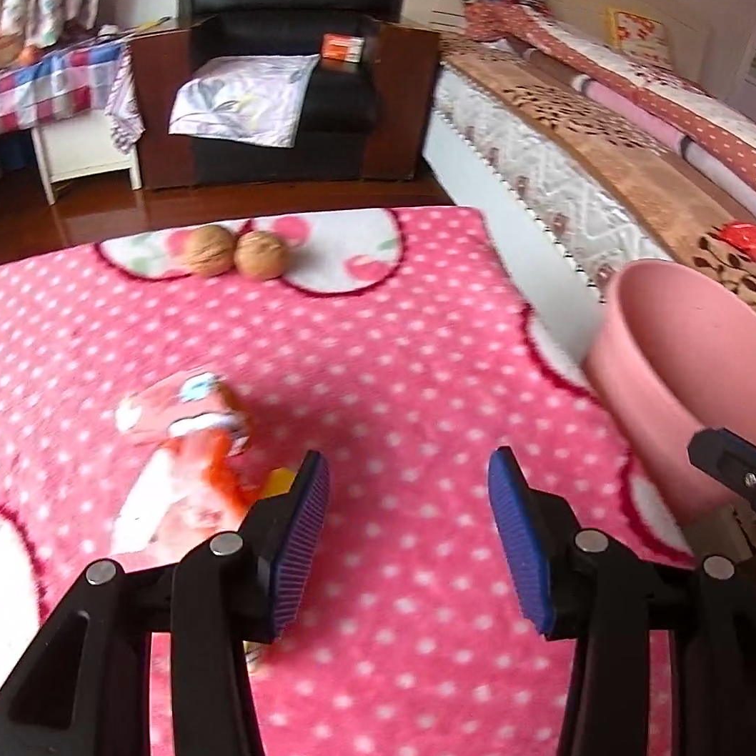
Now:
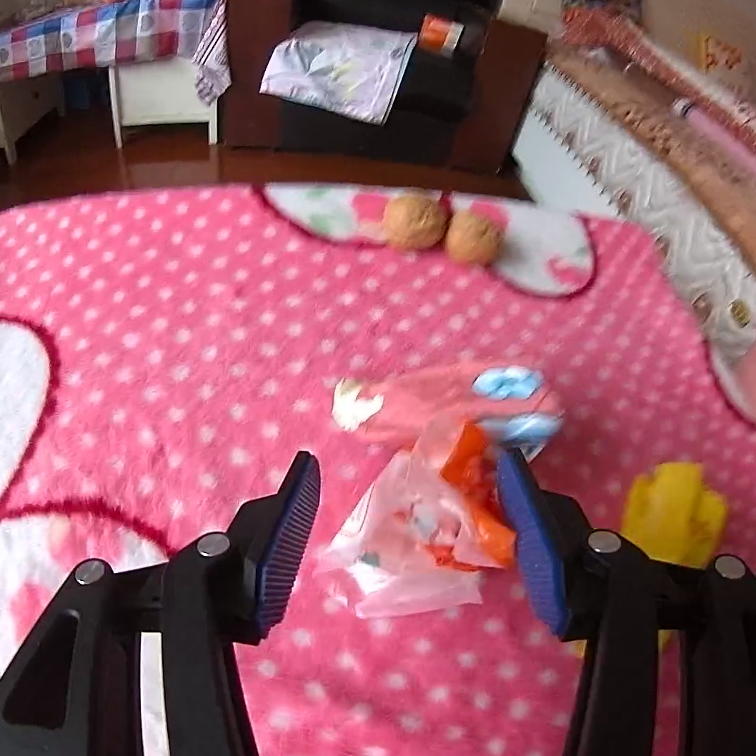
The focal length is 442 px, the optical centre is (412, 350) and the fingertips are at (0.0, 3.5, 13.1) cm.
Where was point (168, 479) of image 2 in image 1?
[20, 476]
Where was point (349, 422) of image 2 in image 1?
[124, 428]
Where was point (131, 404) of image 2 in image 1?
[2, 426]
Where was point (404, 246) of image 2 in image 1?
[203, 273]
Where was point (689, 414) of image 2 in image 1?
[493, 387]
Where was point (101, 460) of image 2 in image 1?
out of view
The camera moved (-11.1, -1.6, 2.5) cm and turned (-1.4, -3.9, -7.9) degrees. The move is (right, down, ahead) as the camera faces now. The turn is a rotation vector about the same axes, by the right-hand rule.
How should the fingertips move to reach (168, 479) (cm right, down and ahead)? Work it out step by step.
In image 1: (20, 476)
Lens distortion: too large to triangulate
Depth by eye ~ 15.2 cm
Right of the camera ~ -9.7 cm
Down from the camera ~ 5.2 cm
Offset = (right, down, depth) - fingertips = (-9.7, 5.2, 15.2) - (0.0, 3.5, 13.1) = (-9.7, 1.7, 2.1) cm
Between the fingers? no
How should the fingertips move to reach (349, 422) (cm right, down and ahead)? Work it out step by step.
In image 1: (124, 428)
Lens distortion: too large to triangulate
Depth by eye ~ 17.2 cm
Right of the camera = (x - centre x) * depth / focal length = (349 - 412) * 17.2 / 442 = -2.5 cm
Down from the camera = (y - centre y) * depth / focal length = (422 - 350) * 17.2 / 442 = 2.8 cm
Offset = (right, down, depth) - fingertips = (-2.5, 2.8, 17.2) - (0.0, 3.5, 13.1) = (-2.5, -0.7, 4.1) cm
Between the fingers? no
